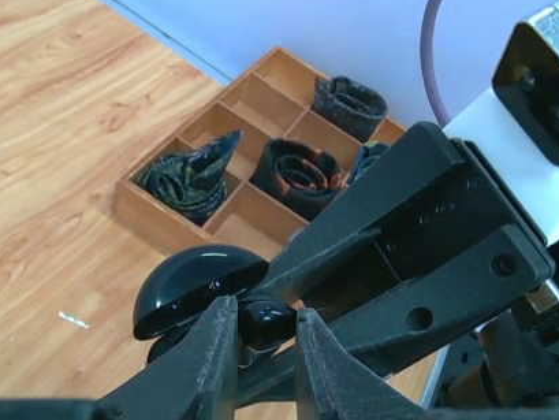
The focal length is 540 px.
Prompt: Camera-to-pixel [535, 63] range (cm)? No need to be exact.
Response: 17 cm

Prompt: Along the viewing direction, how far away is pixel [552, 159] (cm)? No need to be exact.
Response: 19 cm

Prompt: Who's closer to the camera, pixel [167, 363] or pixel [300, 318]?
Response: pixel [167, 363]

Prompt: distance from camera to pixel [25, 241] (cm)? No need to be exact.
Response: 46 cm

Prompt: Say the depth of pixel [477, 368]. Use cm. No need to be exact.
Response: 47 cm

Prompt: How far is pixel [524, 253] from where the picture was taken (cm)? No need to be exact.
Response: 17 cm

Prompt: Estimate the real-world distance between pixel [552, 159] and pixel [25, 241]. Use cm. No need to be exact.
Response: 42 cm

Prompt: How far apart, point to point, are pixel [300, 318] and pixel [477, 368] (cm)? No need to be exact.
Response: 40 cm

